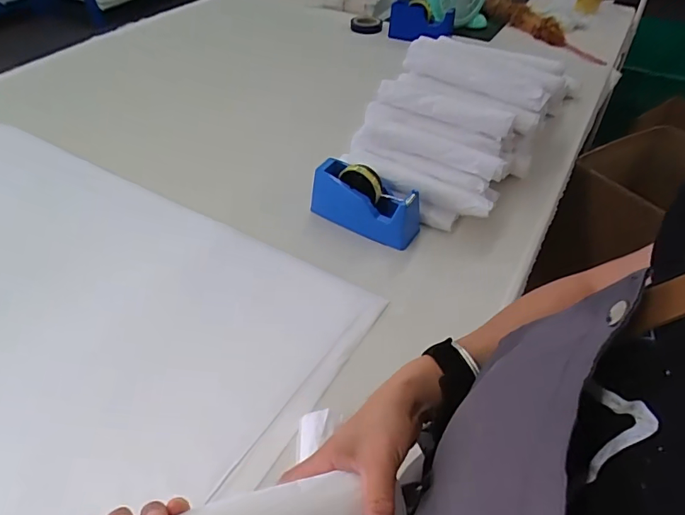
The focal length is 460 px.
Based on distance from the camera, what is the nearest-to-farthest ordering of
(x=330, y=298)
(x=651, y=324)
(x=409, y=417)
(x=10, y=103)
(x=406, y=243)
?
1. (x=651, y=324)
2. (x=409, y=417)
3. (x=330, y=298)
4. (x=406, y=243)
5. (x=10, y=103)

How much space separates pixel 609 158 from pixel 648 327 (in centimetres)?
123.7

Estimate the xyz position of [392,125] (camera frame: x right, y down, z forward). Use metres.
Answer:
(0.103, -0.273, 0.957)

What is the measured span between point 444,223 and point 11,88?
129.7 centimetres

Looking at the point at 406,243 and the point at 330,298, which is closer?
the point at 330,298

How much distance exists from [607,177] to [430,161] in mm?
625

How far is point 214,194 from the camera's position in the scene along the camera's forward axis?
1.50 metres

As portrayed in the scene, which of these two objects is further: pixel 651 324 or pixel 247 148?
pixel 247 148

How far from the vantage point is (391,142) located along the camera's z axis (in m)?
0.94

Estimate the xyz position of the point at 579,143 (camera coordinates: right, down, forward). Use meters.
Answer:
(0.593, -0.285, 1.149)

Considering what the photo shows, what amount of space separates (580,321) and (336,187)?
659mm

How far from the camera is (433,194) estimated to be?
882 millimetres

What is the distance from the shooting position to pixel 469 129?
88.6 centimetres

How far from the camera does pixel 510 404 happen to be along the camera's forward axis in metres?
0.25

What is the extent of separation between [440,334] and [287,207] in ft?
1.43

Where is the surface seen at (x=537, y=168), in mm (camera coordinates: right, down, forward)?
(424, -193, 999)

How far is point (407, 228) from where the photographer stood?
2.826 feet

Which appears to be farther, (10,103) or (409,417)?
(10,103)

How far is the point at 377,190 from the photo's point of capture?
33.91 inches

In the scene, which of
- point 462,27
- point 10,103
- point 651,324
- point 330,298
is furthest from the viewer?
point 462,27

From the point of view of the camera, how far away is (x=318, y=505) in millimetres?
341

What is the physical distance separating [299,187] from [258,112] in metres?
0.33

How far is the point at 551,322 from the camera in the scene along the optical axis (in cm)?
28.5
